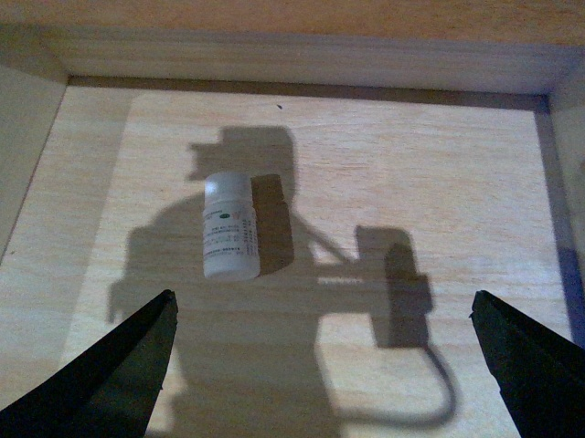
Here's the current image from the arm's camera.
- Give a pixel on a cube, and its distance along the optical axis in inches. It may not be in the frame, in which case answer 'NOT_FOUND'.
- NOT_FOUND
